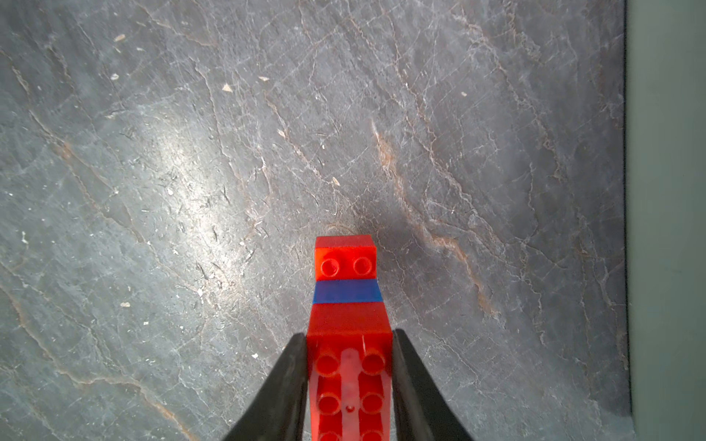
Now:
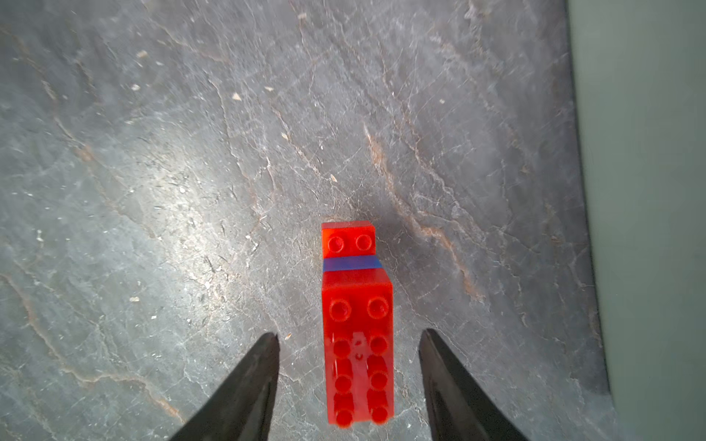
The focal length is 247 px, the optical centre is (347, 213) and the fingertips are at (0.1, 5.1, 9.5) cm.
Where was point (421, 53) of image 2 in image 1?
[442, 35]
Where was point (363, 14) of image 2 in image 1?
out of view
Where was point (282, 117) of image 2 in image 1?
[279, 112]
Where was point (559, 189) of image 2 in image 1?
[595, 197]
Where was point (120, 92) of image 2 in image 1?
[98, 82]
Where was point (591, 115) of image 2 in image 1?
[646, 112]
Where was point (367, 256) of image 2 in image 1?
[366, 280]
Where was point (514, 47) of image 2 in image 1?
[556, 28]
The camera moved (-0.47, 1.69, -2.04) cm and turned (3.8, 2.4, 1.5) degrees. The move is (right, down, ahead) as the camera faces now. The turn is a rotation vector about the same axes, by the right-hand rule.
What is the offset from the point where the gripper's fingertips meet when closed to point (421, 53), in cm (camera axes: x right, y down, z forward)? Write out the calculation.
In image 1: (442, 35)
Lens distortion: small
Without the rotation = (442, 35) rotated by (-3.8, -2.4, -1.5) degrees = (422, 59)
Parallax in y = 59 - 53 = 6 px, too small to triangulate
Depth by eye ≈ 19.0 cm
Right of the camera ≈ 5.7 cm
Down from the camera ≈ -11.5 cm
Offset = (right, down, depth) - fingertips = (5.7, -11.5, 19.0) - (0.1, 5.1, 9.5) = (5.6, -16.6, 9.5) cm
Would closing now pinch that exact spot? no
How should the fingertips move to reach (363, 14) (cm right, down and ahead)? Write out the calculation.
In image 1: out of view, so can't triangulate
Depth by eye ≈ 18.2 cm
Right of the camera ≈ 1.1 cm
Down from the camera ≈ -13.7 cm
Offset = (right, down, depth) - fingertips = (1.1, -13.7, 18.2) - (0.1, 5.1, 9.5) = (1.0, -18.8, 8.7) cm
Would closing now pinch that exact spot? no
